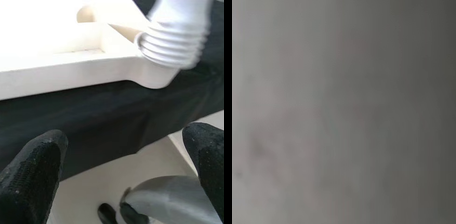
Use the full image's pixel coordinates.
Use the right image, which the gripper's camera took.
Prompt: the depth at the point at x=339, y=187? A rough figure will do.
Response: 2 inches

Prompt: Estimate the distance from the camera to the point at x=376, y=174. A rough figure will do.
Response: 2 inches

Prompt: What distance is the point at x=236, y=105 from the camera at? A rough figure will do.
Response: 2 inches

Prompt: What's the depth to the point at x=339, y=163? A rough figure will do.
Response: 2 inches

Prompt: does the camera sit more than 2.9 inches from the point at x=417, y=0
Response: no

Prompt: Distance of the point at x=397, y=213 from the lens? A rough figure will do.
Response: 2 inches

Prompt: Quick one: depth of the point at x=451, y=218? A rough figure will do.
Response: 2 inches

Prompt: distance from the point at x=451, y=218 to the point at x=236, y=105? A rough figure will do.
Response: 1 inch

